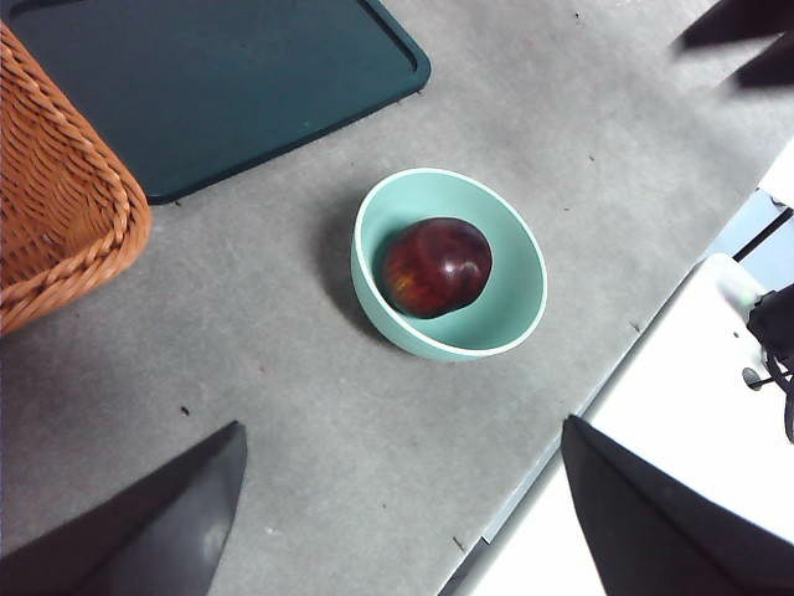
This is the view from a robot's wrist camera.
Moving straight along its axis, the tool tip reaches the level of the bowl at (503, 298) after 22.7 cm.
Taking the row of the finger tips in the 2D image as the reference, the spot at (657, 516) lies below it.
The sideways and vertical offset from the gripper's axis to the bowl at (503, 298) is 6.0 cm right and 5.3 cm down.
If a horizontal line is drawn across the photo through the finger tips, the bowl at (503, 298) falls above it.
